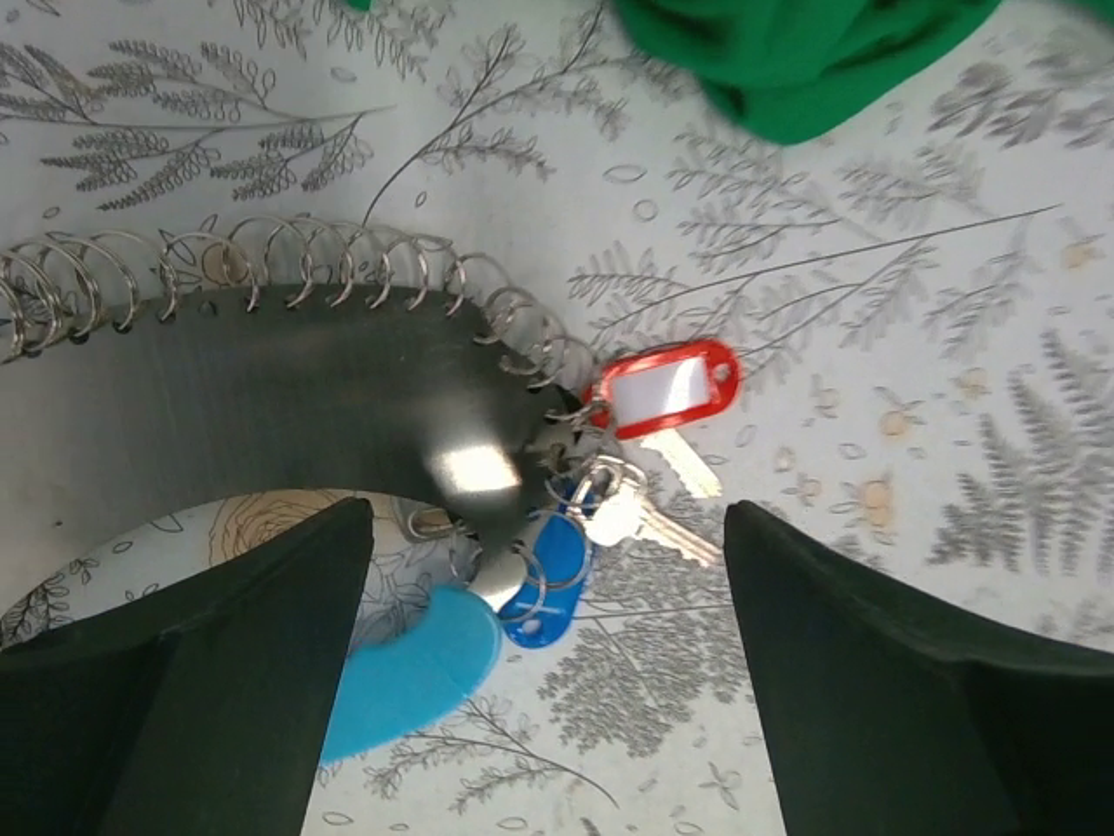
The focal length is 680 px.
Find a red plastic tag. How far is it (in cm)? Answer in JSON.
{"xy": [671, 387], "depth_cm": 19.3}
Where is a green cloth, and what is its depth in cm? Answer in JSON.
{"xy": [791, 68], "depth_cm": 16.5}
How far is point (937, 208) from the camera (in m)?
0.209
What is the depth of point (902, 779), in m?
0.075
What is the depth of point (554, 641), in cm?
19.5
